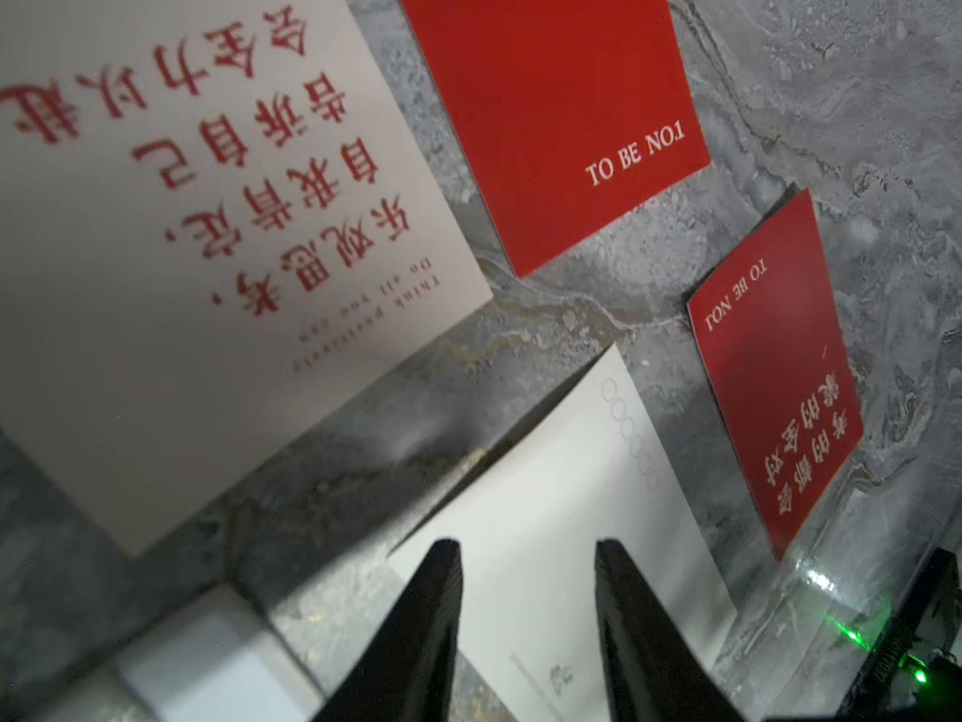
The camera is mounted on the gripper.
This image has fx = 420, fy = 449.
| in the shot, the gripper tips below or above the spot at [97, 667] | above |
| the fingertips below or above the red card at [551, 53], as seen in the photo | below |
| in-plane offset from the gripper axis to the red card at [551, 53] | right 0.006 meters / up 0.100 meters |
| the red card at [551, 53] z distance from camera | 0.127 meters |
